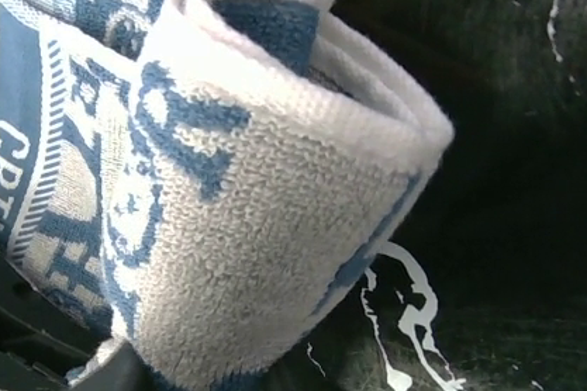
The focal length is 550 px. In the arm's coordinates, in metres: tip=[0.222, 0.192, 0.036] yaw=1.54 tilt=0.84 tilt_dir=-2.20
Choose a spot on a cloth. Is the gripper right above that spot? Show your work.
Cloth: at (193, 156)
Going straight down, the gripper lands at: (264, 302)
Offset right in the picture ≈ 0.027 m, after correcting for the viewing angle (in raw pixels, the point is left of the landing spot)
Offset up in the picture ≈ 0.060 m
Picture right, in the arm's axes = (cos(yaw), sin(yaw)) = (cos(1.54), sin(1.54)) = (0.031, 1.000)
Picture up, in the arm's axes = (-sin(yaw), cos(yaw)) = (-1.000, 0.031)
Move = offset right × picture right + offset up × picture up = 0.027 × (0.031, 1.000) + 0.060 × (-1.000, 0.031) = (-0.059, 0.029) m
Goal = tip + move = (0.222, 0.192) + (-0.059, 0.029) = (0.163, 0.221) m
Length of the move = √((-0.059)² + 0.029²) = 0.066 m
Lined up (within 0.02 m)? 0.066 ≥ 0.02, so no
